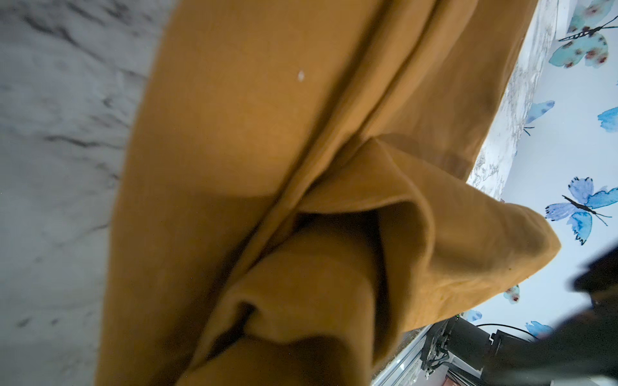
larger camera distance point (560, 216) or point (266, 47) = point (560, 216)
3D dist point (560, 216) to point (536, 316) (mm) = 251
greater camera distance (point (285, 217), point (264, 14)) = point (285, 217)
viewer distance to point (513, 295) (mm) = 598
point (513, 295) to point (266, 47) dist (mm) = 835
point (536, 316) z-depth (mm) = 565
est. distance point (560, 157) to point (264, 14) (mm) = 791
